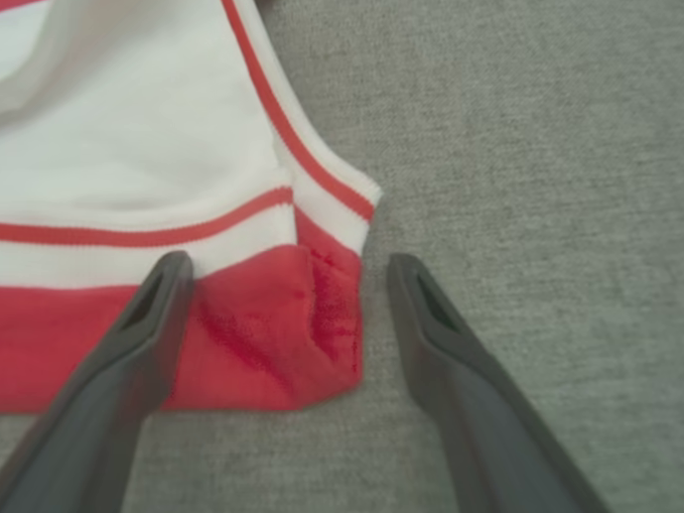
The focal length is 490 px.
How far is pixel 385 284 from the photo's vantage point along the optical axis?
0.104 metres

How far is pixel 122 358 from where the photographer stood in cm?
7.5

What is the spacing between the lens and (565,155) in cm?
11.7

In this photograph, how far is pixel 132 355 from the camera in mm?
75

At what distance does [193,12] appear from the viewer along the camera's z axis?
110 mm

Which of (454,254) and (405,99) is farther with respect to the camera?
(405,99)

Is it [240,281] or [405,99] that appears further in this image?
[405,99]

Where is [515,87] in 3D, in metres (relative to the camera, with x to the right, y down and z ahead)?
(0.044, -0.043, 0.129)

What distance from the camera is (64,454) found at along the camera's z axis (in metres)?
0.060

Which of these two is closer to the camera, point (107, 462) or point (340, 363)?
point (107, 462)

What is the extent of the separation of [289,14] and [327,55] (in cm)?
2.6

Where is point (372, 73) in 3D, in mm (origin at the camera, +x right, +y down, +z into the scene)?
(8, -50, 134)

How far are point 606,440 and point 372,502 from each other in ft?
0.132

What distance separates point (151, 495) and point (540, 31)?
148 mm

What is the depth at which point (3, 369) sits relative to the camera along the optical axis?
0.094 meters

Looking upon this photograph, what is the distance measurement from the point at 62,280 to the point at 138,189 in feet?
0.085

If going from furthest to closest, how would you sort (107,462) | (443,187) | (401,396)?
(443,187) → (401,396) → (107,462)

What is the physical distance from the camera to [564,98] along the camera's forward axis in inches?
4.96

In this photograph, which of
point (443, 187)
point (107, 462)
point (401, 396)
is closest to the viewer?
point (107, 462)

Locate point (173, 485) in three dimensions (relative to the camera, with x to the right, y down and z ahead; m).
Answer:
(-0.030, 0.041, 0.086)

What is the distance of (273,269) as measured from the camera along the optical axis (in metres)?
0.094

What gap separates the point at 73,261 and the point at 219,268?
0.034 meters

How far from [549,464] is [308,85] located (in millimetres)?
104
